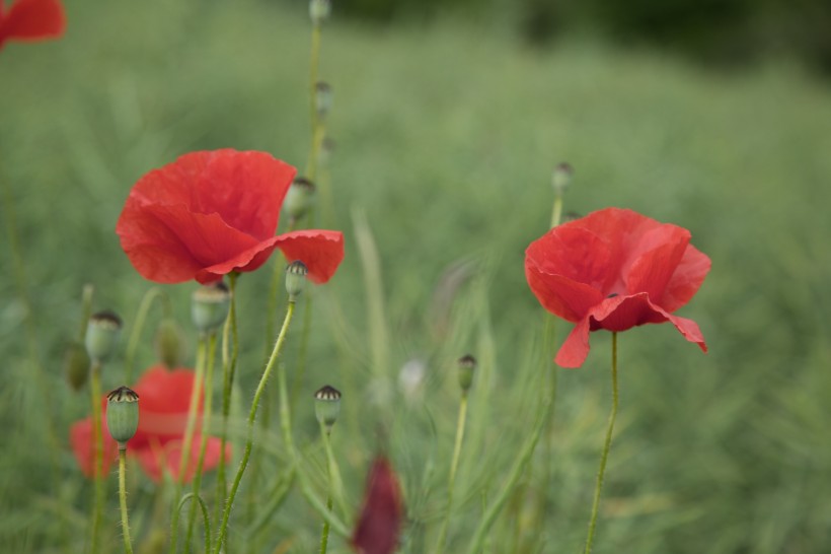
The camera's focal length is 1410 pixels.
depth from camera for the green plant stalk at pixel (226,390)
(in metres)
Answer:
Around 0.460m.
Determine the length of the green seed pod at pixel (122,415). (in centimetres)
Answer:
Around 1.9cm.
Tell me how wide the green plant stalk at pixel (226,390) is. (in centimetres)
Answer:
Around 0.3cm.
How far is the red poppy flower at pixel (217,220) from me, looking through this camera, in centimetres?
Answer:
Around 44.6cm.
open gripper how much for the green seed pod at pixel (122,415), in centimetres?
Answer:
Around 0.9cm.
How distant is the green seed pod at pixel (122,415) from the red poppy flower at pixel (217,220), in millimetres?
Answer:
Around 68mm.
